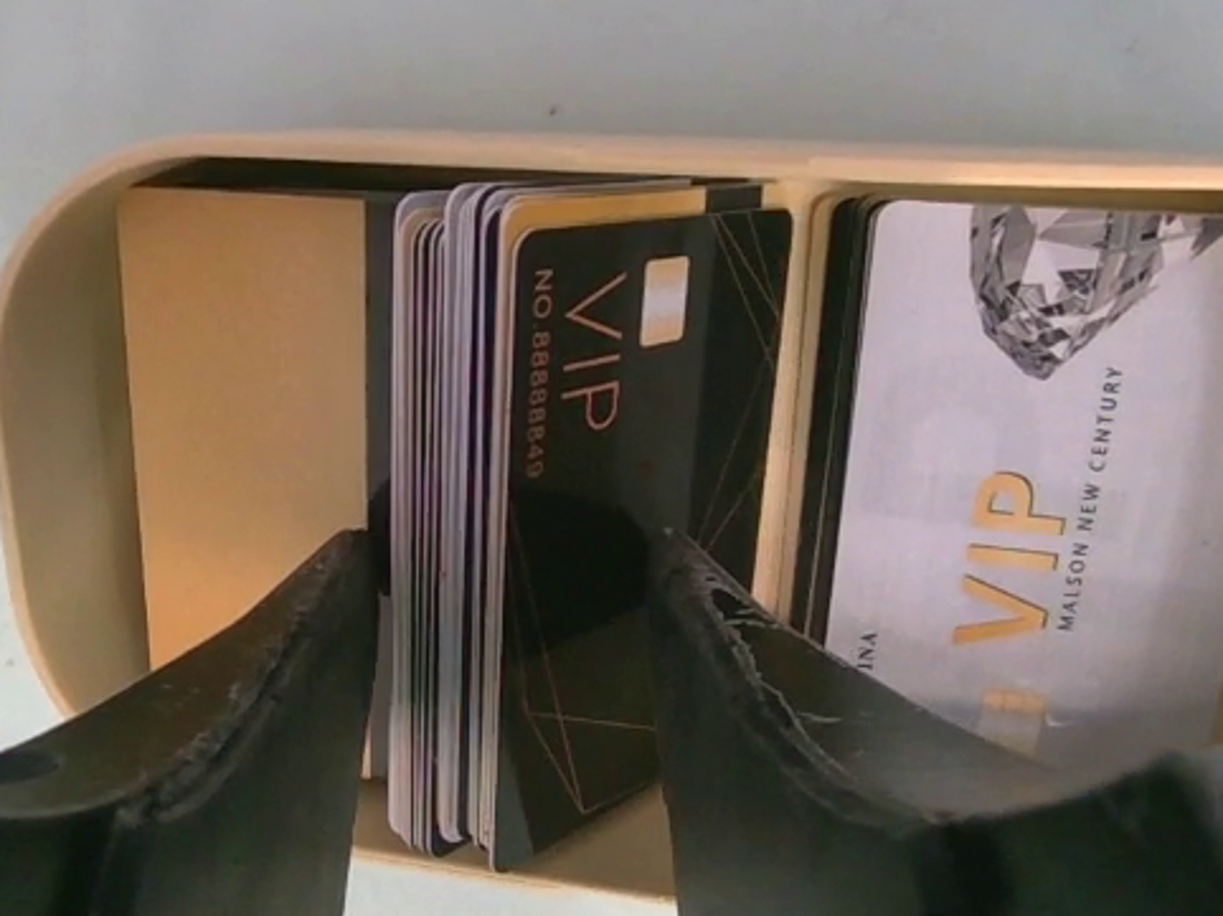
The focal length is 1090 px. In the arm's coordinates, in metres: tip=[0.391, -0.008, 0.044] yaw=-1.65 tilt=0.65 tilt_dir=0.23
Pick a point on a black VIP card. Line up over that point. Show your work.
Black VIP card: pixel (610, 394)
Going straight down, the gripper lands at: (509, 552)
Gap right in the image ≈ 0.014 m
Gap up in the image ≈ 0.024 m
Image right, in the arm's axes = (cos(yaw), sin(yaw)) = (cos(-1.65), sin(-1.65)) = (-0.079, -0.997)
Image up, in the arm's axes = (-sin(yaw), cos(yaw)) = (0.997, -0.079)
Move = gap right × image right + gap up × image up = 0.014 × (-0.079, -0.997) + 0.024 × (0.997, -0.079) = (0.023, -0.016) m
Goal = tip + move = (0.391, -0.008) + (0.023, -0.016) = (0.414, -0.024) m
Distance to move = √(0.023² + (-0.016)²) = 0.028 m
Already lined up (within 0.02 m)? 0.028 ≥ 0.02, so no
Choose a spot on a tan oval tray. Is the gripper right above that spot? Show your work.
Tan oval tray: pixel (36, 371)
Going straight down, the gripper lands at: (509, 552)
Gap right in the image ≈ -0.066 m
Gap up in the image ≈ 0.024 m
Image right, in the arm's axes = (cos(yaw), sin(yaw)) = (cos(-1.65), sin(-1.65)) = (-0.079, -0.997)
Image up, in the arm's axes = (-sin(yaw), cos(yaw)) = (0.997, -0.079)
Move = gap right × image right + gap up × image up = -0.066 × (-0.079, -0.997) + 0.024 × (0.997, -0.079) = (0.029, 0.064) m
Goal = tip + move = (0.391, -0.008) + (0.029, 0.064) = (0.420, 0.056) m
Distance to move = √(0.029² + 0.064²) = 0.070 m
Lined up (within 0.02 m)? 0.070 ≥ 0.02, so no
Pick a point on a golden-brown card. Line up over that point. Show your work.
Golden-brown card: pixel (237, 422)
Going straight down, the gripper lands at: (509, 552)
Gap right in the image ≈ -0.036 m
Gap up in the image ≈ 0.017 m
Image right, in the arm's axes = (cos(yaw), sin(yaw)) = (cos(-1.65), sin(-1.65)) = (-0.079, -0.997)
Image up, in the arm's axes = (-sin(yaw), cos(yaw)) = (0.997, -0.079)
Move = gap right × image right + gap up × image up = -0.036 × (-0.079, -0.997) + 0.017 × (0.997, -0.079) = (0.020, 0.035) m
Goal = tip + move = (0.391, -0.008) + (0.020, 0.035) = (0.411, 0.027) m
Distance to move = √(0.020² + 0.035²) = 0.040 m
Already lined up (within 0.02 m)? 0.040 ≥ 0.02, so no
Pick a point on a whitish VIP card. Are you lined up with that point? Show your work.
Whitish VIP card: pixel (1064, 447)
Going straight down, the gripper lands at: (509, 552)
Gap right in the image ≈ 0.072 m
Gap up in the image ≈ 0.014 m
Image right, in the arm's axes = (cos(yaw), sin(yaw)) = (cos(-1.65), sin(-1.65)) = (-0.079, -0.997)
Image up, in the arm's axes = (-sin(yaw), cos(yaw)) = (0.997, -0.079)
Move = gap right × image right + gap up × image up = 0.072 × (-0.079, -0.997) + 0.014 × (0.997, -0.079) = (0.008, -0.073) m
Goal = tip + move = (0.391, -0.008) + (0.008, -0.073) = (0.399, -0.081) m
Distance to move = √(0.008² + (-0.073)²) = 0.073 m
Lined up (within 0.02 m)? 0.073 ≥ 0.02, so no
